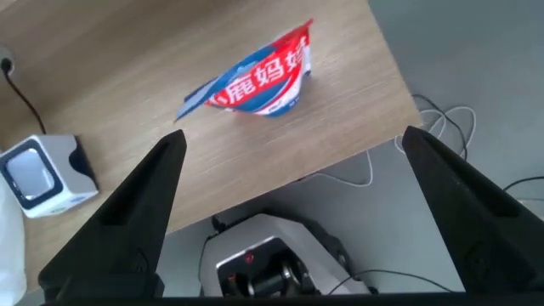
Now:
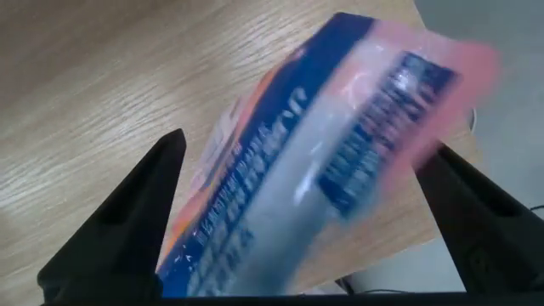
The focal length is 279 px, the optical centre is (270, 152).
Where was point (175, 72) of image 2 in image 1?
[224, 43]
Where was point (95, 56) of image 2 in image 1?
[179, 34]
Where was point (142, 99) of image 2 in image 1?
[204, 58]
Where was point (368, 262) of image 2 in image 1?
[336, 159]
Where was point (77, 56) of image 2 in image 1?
[169, 35]
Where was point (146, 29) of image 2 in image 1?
[210, 19]
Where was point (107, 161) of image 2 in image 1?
[180, 95]
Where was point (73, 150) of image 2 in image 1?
[161, 89]
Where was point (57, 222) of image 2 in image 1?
[146, 134]
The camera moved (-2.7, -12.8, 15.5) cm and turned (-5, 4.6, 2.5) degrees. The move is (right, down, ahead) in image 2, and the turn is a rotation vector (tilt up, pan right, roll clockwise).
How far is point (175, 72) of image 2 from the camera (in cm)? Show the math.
Match in image 1: (224, 43)
Lens distortion: small
With the camera's turn undone = (224, 43) rotated by (5, -4.6, -2.5) degrees = (193, 14)
Parallax in y = 14 − 72 = -58 px
Pixels from centre = 14 − 152 = -138 px
Depth = (focal length × move down − pixels from centre × move ahead) / parallax = (279 × (-12.8) − (-138) × 15.5) / (-58) = (-3571.2 − (-2139)) / (-58) = -1432.2 / (-58) = 24.7 cm
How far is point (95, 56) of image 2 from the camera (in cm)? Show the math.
Match in image 1: (179, 34)
Lens distortion: small
With the camera's turn undone = (179, 34) rotated by (5, -4.6, -2.5) degrees = (143, 5)
Parallax in y = 5 − 56 = -51 px
Pixels from centre = 5 − 152 = -147 px
Depth = (focal length × move down − pixels from centre × move ahead) / parallax = (279 × (-12.8) − (-147) × 15.5) / (-51) = (-3571.2 − (-2278.5)) / (-51) = -1292.7 / (-51) = 25.3 cm
